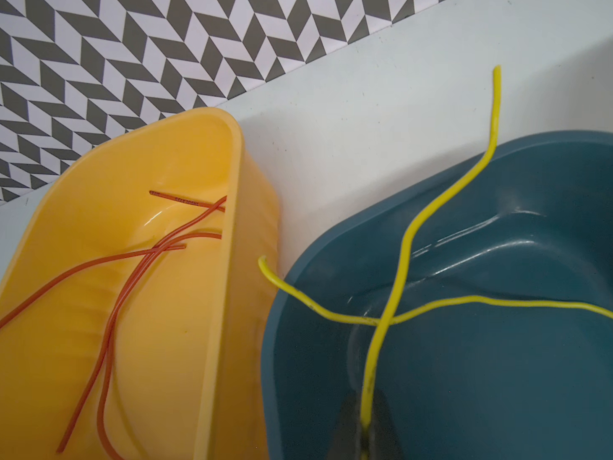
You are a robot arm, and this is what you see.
When you look at this photo, can you tell me which of the two, pixel 523,218 or pixel 422,128, is positioned farther away from the camera that took it?
Answer:
That would be pixel 422,128.
How far is pixel 523,218 located from pixel 268,118, in cm? Round it.
Answer:
They're about 25 centimeters apart.
What depth does the camera see pixel 268,118 at, in cm? Round it.
Answer:
Around 30 centimeters.
